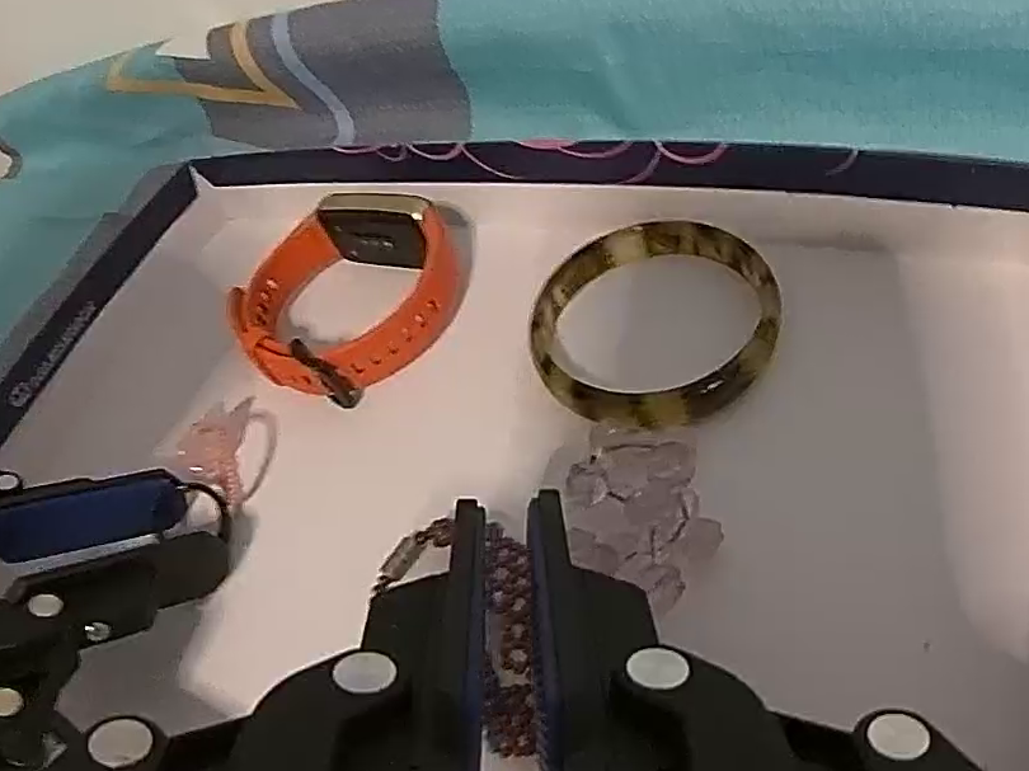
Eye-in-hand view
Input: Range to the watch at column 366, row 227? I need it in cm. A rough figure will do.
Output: approx. 23 centimetres
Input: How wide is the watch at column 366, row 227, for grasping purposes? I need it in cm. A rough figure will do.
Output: approx. 7 centimetres
